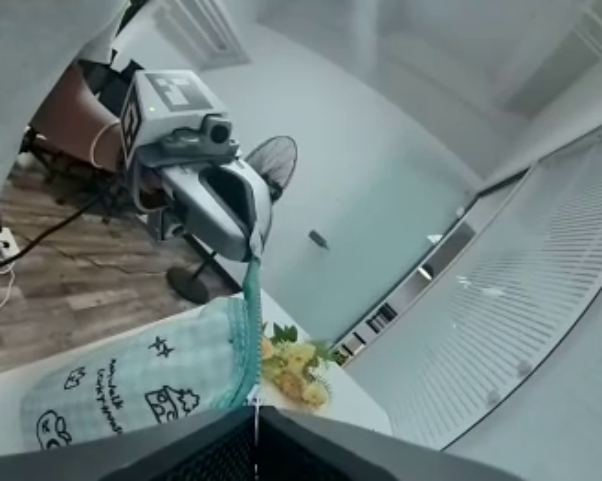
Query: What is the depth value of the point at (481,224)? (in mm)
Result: 2309
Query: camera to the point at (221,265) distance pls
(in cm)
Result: 279.8
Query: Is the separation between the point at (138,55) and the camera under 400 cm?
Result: Yes.
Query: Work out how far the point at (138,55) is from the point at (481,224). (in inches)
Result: 141.4
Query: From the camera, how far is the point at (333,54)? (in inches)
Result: 110.8
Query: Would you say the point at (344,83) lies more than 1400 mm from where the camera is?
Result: Yes.
